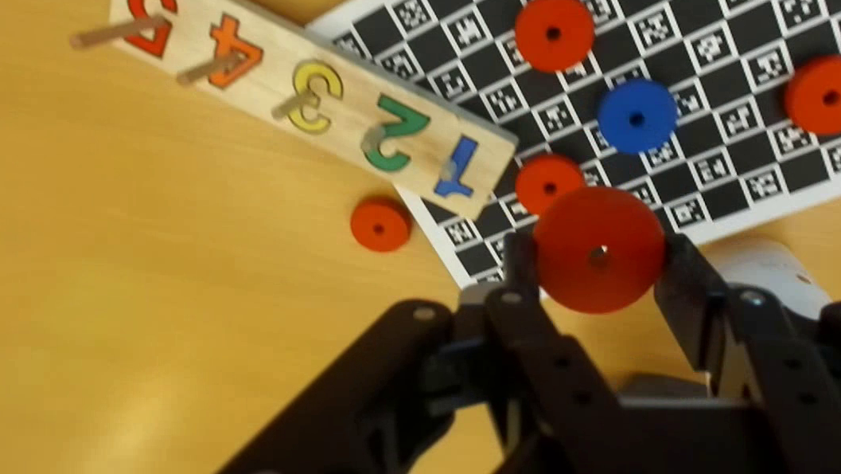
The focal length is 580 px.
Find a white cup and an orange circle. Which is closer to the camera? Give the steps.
White cup: at (764, 268), depth ~ 30.8 cm
Orange circle: at (593, 227), depth ~ 16.1 cm
Comparison: 16.1 < 30.8
Answer: orange circle
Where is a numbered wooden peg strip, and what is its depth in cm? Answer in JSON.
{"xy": [274, 63], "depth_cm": 29.3}
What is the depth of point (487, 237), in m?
0.336
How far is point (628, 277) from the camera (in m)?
0.163
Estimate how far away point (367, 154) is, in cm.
30.9
